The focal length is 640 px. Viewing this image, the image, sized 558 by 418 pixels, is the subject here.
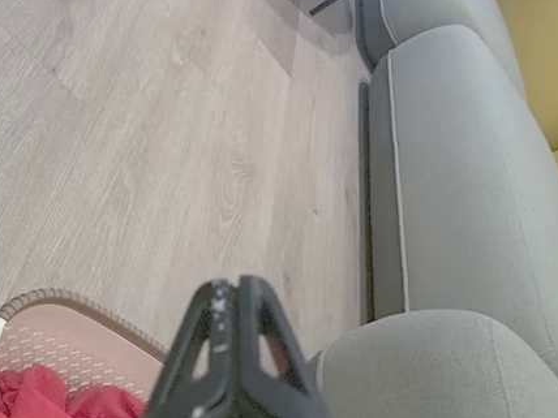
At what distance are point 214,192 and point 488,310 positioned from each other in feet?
1.58

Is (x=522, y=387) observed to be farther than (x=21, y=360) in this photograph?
Yes

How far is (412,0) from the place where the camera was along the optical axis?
1.94 m

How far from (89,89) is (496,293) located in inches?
28.15

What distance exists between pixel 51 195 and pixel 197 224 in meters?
0.25

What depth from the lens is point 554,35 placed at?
2.42 metres

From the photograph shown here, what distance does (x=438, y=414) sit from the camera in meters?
0.68

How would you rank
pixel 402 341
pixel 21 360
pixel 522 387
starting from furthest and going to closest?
pixel 402 341, pixel 522 387, pixel 21 360

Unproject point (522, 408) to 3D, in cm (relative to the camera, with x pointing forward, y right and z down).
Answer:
(66.7, 25.1, 20.7)

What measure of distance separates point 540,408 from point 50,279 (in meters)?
0.54

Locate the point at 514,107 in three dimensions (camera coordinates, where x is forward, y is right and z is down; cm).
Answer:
(155.8, 56.4, -24.7)

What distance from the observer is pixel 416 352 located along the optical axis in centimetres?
74.2

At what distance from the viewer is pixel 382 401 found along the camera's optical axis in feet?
2.36

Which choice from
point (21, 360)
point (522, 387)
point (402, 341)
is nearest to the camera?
point (21, 360)

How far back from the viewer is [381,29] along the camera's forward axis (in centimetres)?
198.3

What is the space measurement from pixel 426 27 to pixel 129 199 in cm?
134.4

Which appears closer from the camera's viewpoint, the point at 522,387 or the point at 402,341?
the point at 522,387

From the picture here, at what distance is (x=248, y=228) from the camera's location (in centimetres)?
102.6

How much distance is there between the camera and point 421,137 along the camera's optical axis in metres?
1.46

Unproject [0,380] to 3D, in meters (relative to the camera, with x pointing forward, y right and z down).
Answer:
(0.518, -0.233, 0.144)

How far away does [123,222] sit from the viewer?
789 millimetres

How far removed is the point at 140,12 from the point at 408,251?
65.6cm
